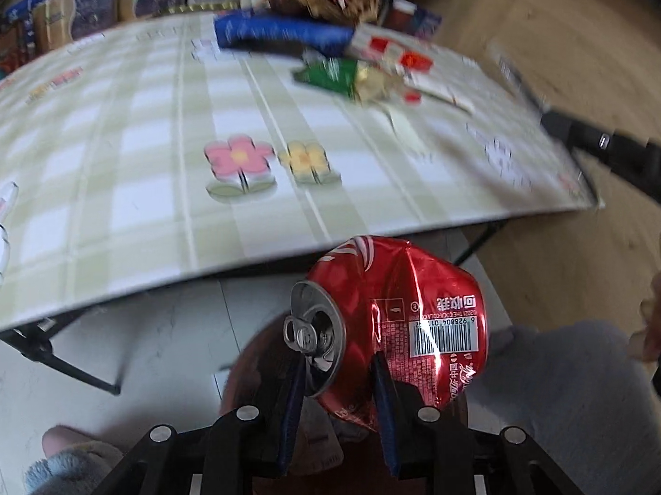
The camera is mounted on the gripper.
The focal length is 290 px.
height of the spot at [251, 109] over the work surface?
roughly 0.0 centimetres
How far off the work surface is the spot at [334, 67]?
roughly 2.2 centimetres
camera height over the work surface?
roughly 11.5 centimetres
